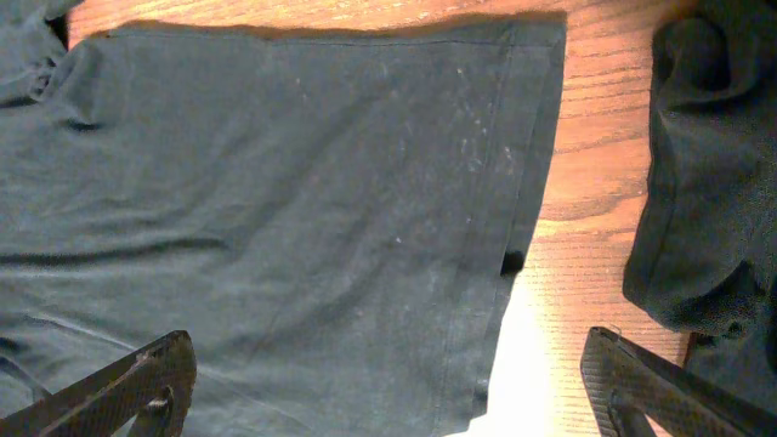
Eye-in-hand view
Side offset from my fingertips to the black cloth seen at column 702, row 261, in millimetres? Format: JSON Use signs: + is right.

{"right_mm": 153}

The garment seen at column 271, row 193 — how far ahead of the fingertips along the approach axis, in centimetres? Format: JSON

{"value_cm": 17.4}

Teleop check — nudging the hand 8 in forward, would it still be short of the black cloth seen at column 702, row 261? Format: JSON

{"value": false}

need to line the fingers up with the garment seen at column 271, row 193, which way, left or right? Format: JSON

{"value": "left"}

